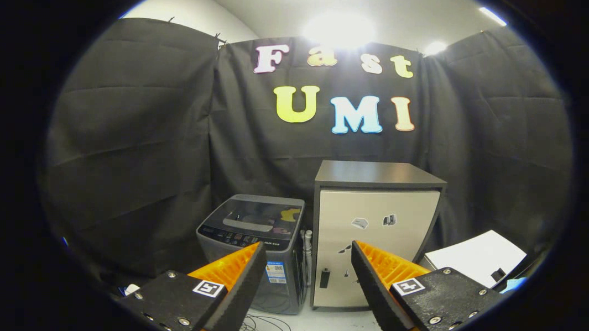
[INFO] the surface at [194, 103] to the washing machine @ [257, 219] dist: 0.896 m
[INFO] the surface at [288, 63] to the cabinet @ [373, 229] dist: 1.355 m
[INFO] the surface at [262, 219] to the surface at [218, 213] dist: 0.208 m
[INFO] the surface at [187, 127] to the surface at [215, 212] dist: 0.622 m
